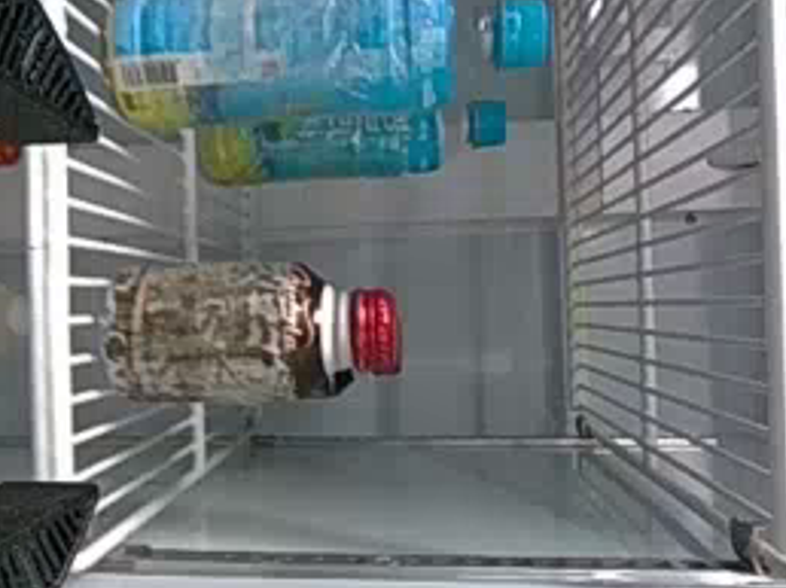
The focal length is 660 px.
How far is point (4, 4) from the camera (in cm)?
13.6
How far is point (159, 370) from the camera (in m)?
0.294
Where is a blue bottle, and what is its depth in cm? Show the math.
Location: (330, 44)
Edges: (104, 66), (450, 36)
Apparent size = √((450 − 104)² + (66 − 36)²) = 347 px
True size ≈ 16.0 cm
Depth = focal length × true size ÷ apparent size = 660 × 16.0 ÷ 347 = 30.4 cm
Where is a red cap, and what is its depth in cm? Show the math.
Location: (373, 309)
Edges: (376, 290), (376, 373)
Apparent size = 373 − 290 = 83 px
True size ≈ 3.7 cm
Depth = focal length × true size ÷ apparent size = 660 × 3.7 ÷ 83 = 29.4 cm
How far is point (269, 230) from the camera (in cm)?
60.2
